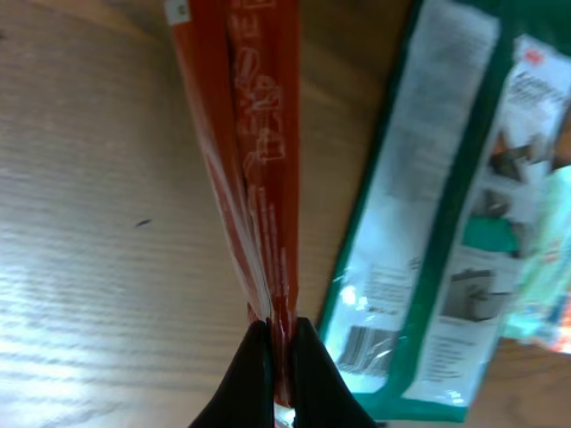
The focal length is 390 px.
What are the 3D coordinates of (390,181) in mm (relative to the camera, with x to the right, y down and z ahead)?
(61, -19, 226)

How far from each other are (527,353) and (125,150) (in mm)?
359

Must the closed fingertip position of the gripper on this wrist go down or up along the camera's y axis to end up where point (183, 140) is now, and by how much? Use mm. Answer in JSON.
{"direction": "up", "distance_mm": 70}

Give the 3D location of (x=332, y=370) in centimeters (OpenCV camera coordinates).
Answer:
(0.8, 2.8, 6.9)

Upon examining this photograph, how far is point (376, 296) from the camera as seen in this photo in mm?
235

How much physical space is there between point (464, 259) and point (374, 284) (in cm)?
6.6

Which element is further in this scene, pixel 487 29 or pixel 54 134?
pixel 487 29

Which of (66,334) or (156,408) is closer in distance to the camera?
(66,334)

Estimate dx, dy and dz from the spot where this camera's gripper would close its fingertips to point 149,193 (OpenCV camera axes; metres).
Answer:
(-0.063, -0.044, 0.088)

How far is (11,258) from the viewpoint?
16.5 centimetres

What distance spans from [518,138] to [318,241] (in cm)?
14.6

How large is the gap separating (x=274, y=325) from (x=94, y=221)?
0.412 feet

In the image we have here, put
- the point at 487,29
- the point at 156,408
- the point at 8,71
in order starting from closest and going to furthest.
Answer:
the point at 8,71 < the point at 156,408 < the point at 487,29

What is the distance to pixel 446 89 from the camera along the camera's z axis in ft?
0.75

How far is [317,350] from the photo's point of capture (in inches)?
2.98

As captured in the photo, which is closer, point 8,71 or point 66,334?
point 8,71

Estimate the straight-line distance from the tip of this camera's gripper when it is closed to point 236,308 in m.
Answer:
0.12

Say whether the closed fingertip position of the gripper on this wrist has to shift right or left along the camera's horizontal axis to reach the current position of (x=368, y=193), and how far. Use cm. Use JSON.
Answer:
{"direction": "right", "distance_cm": 5.0}

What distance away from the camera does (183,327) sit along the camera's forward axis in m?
0.20

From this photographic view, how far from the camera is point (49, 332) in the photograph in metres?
0.18

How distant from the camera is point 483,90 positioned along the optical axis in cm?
23.5

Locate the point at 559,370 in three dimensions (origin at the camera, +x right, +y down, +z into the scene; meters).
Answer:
(0.255, 0.146, 0.364)

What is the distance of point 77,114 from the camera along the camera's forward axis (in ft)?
0.54

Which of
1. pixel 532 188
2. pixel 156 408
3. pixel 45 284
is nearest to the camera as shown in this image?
pixel 45 284

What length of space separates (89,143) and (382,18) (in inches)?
6.58

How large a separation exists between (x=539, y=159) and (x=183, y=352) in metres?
0.25

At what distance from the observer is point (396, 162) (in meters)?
0.23
